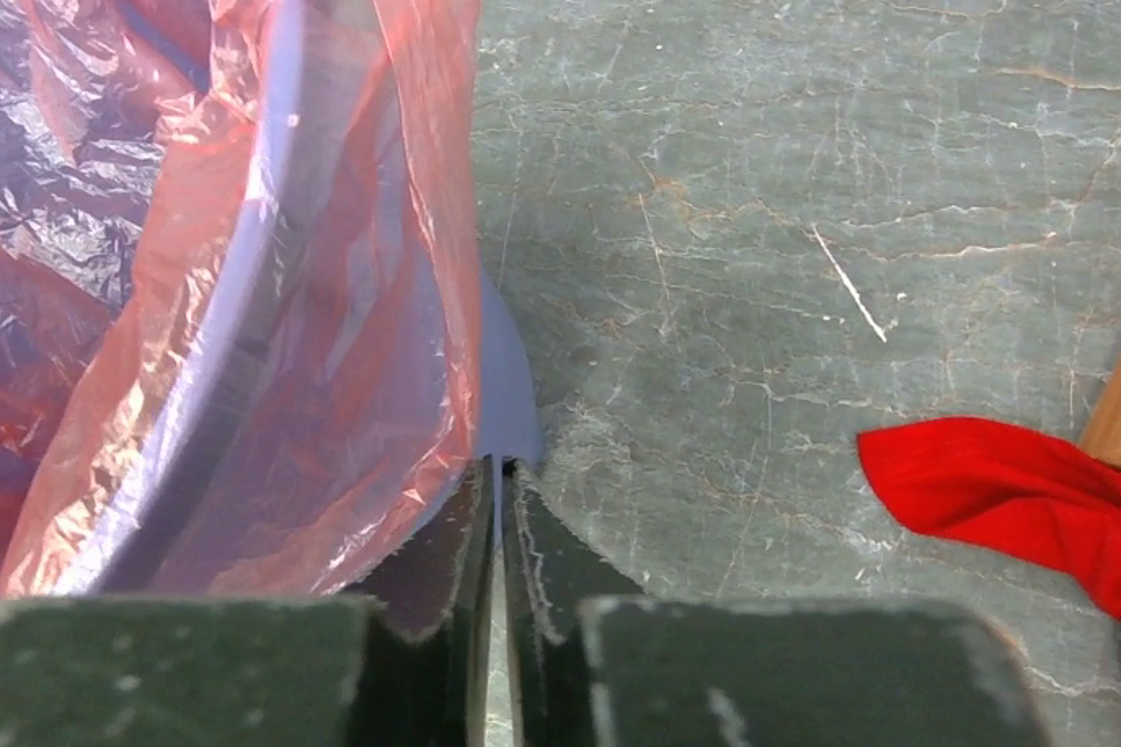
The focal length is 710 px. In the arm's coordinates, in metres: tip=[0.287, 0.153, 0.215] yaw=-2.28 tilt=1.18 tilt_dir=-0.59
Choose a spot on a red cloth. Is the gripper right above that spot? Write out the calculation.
Red cloth: at (1056, 506)
Going straight down, the gripper lands at: (615, 542)
Gap right in the picture ≈ 0.172 m
Gap up in the picture ≈ 0.008 m
Picture right, in the arm's axes = (cos(yaw), sin(yaw)) = (cos(-2.28), sin(-2.28)) = (-0.651, -0.759)
Picture up, in the arm's axes = (-sin(yaw), cos(yaw)) = (0.759, -0.651)
Move = gap right × picture right + gap up × picture up = 0.172 × (-0.651, -0.759) + 0.008 × (0.759, -0.651) = (-0.106, -0.136) m
New position = tip + move = (0.287, 0.153) + (-0.106, -0.136) = (0.181, 0.017) m
Distance to move = √((-0.106)² + (-0.136)²) = 0.172 m
Lined up (within 0.02 m)? 0.172 ≥ 0.02, so no
